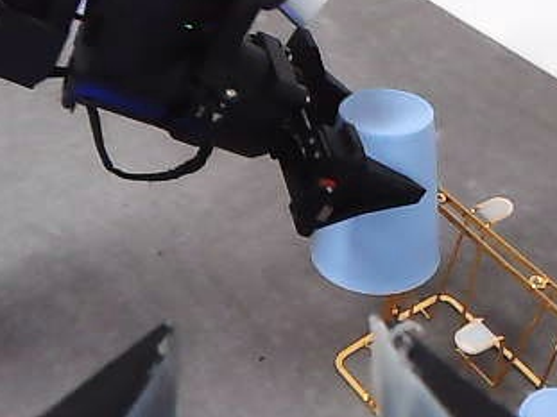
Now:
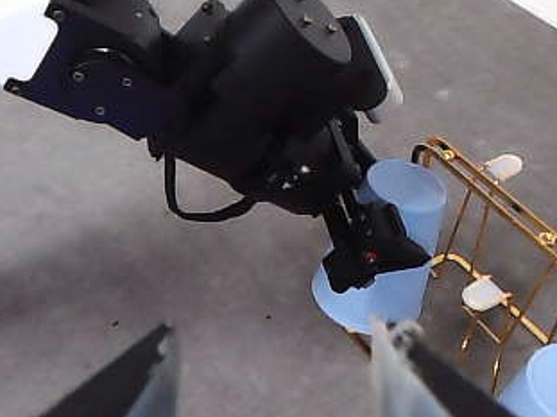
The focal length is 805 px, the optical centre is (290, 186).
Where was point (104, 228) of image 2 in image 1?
[98, 268]
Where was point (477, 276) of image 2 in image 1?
[470, 318]
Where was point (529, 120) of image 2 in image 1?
[519, 162]
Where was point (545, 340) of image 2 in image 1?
[538, 384]
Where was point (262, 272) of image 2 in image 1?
[255, 313]
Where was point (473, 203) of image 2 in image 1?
[465, 245]
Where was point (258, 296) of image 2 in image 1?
[251, 337]
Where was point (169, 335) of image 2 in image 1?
on the gripper
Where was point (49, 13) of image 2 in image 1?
moved
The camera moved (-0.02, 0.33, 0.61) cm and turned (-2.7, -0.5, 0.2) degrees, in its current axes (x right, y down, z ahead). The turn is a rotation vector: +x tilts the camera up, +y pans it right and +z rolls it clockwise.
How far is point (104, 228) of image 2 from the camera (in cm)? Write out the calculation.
Match in image 1: (98, 268)
Lens distortion: small
With the camera's turn undone = (98, 268) rotated by (2.7, 0.5, -0.2) degrees = (106, 230)
Shift in x = 106 - 104 = 2 px, too small to triangulate
Depth by eye ≈ 70.8 cm
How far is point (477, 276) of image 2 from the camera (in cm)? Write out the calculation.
Match in image 1: (470, 318)
Lens distortion: small
With the camera's turn undone = (470, 318) rotated by (2.7, 0.5, -0.2) degrees = (477, 279)
Shift in y = 279 - 276 = 3 px, too small to triangulate
Depth by eye ≈ 69.0 cm
